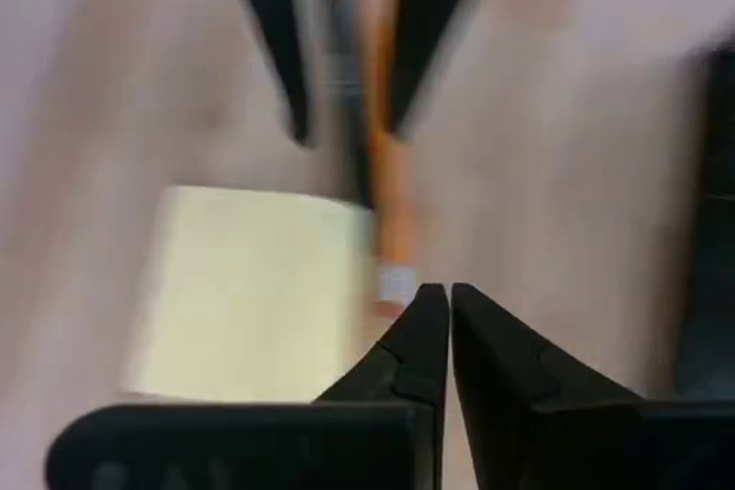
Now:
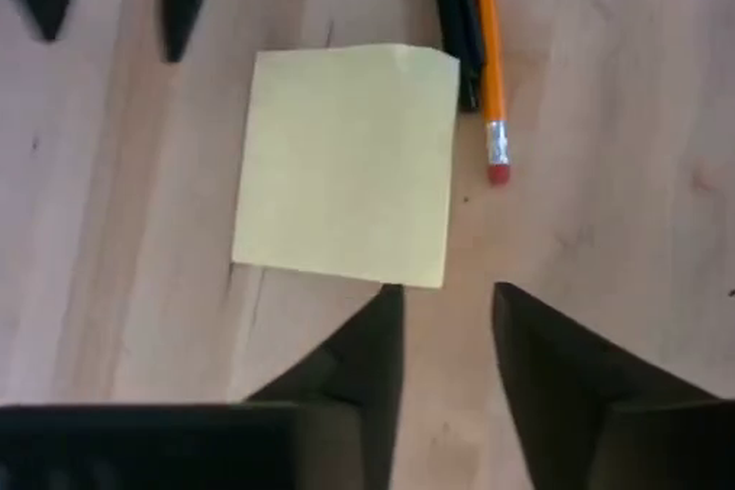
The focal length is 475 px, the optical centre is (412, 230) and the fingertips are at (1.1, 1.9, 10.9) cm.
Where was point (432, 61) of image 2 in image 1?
[336, 211]
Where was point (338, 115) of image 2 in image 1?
[246, 253]
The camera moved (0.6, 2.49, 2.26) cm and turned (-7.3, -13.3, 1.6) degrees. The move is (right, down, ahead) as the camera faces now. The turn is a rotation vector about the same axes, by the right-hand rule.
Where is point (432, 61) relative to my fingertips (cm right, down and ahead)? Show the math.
In image 1: (336, 211)
Lens distortion: small
Without the rotation = (336, 211) rotated by (7.3, 13.3, -1.6) degrees = (445, 151)
Disparity in y = 151 − 61 = 90 px
Pixels from centre = 151 − 230 = -79 px
Depth = (focal length × move down − pixels from centre × move ahead) ÷ disparity = (475 × 2.49 − (-79) × 2.26) ÷ 90 = (1182.75 − (-178.54)) ÷ 90 = 1361.29 ÷ 90 = 15.1 cm
Right of the camera = (x − centre x) × depth ÷ focal length = (432 − 412) × 15.1 ÷ 475 = 0.6 cm
Down from the camera = (y − centre y) × depth ÷ focal length = (61 − 230) × 15.1 ÷ 475 = -5.4 cm
Offset = (right, down, depth) − fingertips = (0.6, -5.4, 15.1) − (1.1, 1.9, 10.9) = (-0.5, -7.3, 4.2) cm
If I closed now, would that point be between the fingertips? no
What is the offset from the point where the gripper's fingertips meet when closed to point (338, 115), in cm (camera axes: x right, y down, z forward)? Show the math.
In image 1: (246, 253)
Lens distortion: small
Without the rotation = (246, 253) rotated by (7.3, 13.3, -1.6) degrees = (362, 195)
Disparity in y = 195 − 115 = 80 px
Pixels from centre = 195 − 230 = -35 px
Depth = (focal length × move down − pixels from centre × move ahead) ÷ disparity = (475 × 2.49 − (-35) × 2.26) ÷ 80 = (1182.75 − (-79.1)) ÷ 80 = 1261.85 ÷ 80 = 15.8 cm
Right of the camera = (x − centre x) × depth ÷ focal length = (338 − 412) × 15.8 ÷ 475 = -2.5 cm
Down from the camera = (y − centre y) × depth ÷ focal length = (115 − 230) × 15.8 ÷ 475 = -3.8 cm
Offset = (right, down, depth) − fingertips = (-2.5, -3.8, 15.8) − (1.1, 1.9, 10.9) = (-3.6, -5.7, 4.9) cm
If I closed now, would that point be between the fingertips? no
